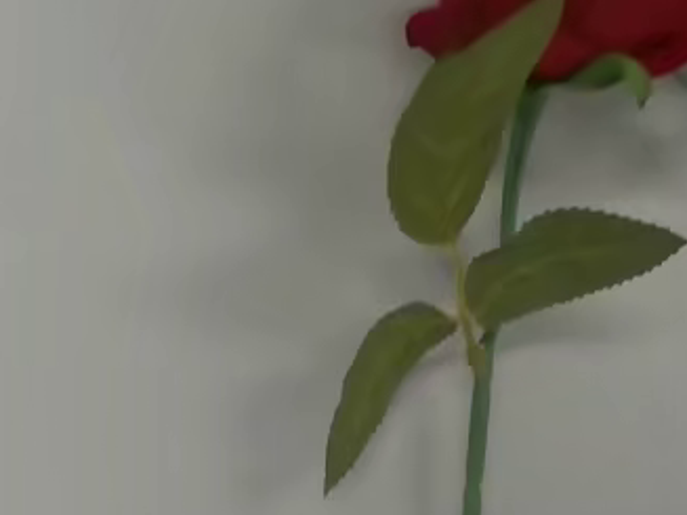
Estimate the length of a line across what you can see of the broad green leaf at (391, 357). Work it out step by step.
Physical size ≈ 5.2 cm
Edge pixels: (327, 443), (431, 305)
Size in pixels = √((431 − 327)² + (443 − 305)²) = 173 px
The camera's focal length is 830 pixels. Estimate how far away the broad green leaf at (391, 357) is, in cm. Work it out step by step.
Depth = focal length × physical size ÷ size in pixels = 830 × 5.2 ÷ 173 = 24.9 cm
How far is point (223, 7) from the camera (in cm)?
24.7
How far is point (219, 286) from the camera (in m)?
0.24
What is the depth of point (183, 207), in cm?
24.1
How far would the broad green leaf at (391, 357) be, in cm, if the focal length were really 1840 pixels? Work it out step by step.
Depth = focal length × physical size ÷ size in pixels = 1840 × 5.2 ÷ 173 = 55.3 cm
